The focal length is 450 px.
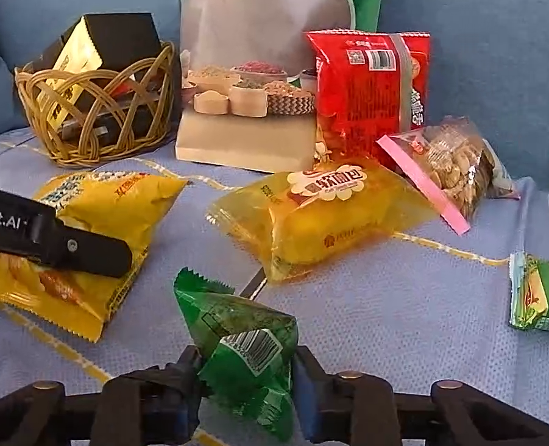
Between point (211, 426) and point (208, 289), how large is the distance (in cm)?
6.0

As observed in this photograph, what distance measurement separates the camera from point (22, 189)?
0.314 m

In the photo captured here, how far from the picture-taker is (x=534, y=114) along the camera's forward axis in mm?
281

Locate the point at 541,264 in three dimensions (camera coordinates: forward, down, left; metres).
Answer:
(0.183, 0.017, -0.124)

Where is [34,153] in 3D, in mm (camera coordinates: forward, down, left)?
(383, -68, 225)

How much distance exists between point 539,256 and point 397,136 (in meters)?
0.116

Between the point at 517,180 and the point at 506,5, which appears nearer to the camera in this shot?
the point at 506,5

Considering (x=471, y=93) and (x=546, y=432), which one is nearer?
(x=546, y=432)

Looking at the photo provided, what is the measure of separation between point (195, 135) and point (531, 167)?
9.78 inches

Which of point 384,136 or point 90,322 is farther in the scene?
point 384,136

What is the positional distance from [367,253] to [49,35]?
0.451 meters

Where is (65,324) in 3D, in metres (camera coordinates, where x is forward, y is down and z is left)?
(0.183, 0.045, 0.093)

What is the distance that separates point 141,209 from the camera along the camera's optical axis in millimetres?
188

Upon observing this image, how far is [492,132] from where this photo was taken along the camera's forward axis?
30.0cm

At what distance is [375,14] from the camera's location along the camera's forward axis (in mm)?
279

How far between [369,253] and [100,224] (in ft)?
0.452

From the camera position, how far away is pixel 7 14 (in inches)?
18.85

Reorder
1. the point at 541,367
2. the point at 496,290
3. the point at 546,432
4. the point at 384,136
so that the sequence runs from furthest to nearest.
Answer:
the point at 384,136 → the point at 496,290 → the point at 541,367 → the point at 546,432

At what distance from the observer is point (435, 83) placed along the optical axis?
1.004 feet

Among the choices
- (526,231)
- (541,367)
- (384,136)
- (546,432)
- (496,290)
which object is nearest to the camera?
(546,432)

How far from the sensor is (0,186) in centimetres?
32.1

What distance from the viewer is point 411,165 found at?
10.74 inches

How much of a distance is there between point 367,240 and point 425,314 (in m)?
0.061
